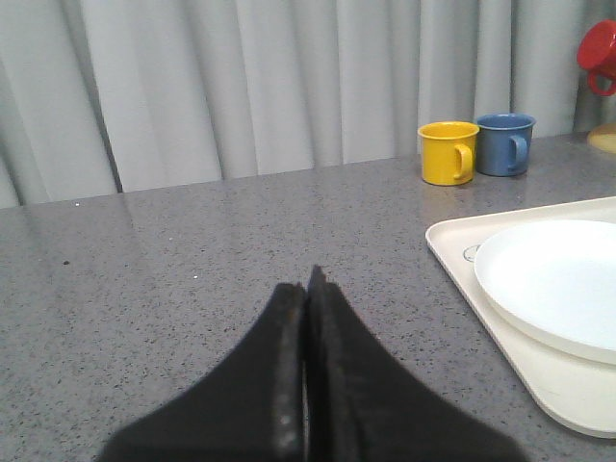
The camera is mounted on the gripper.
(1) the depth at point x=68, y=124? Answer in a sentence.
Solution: The distance from the camera to point x=68, y=124 is 27 in.
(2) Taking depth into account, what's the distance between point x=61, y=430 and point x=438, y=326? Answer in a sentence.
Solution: The distance from point x=61, y=430 to point x=438, y=326 is 11 in.
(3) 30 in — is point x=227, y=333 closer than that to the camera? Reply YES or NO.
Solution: YES
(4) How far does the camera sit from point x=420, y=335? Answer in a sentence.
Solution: The camera sees point x=420, y=335 at a depth of 14 in.
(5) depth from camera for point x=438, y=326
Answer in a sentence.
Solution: The distance between the lens and point x=438, y=326 is 15 in.
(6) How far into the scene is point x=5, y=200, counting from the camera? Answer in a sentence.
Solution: From the viewpoint of this photo, point x=5, y=200 is 28 in away.
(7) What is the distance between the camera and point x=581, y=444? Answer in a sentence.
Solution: Looking through the camera, point x=581, y=444 is about 11 in away.
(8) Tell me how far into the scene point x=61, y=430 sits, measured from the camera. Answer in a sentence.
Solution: In this image, the depth of point x=61, y=430 is roughly 13 in.
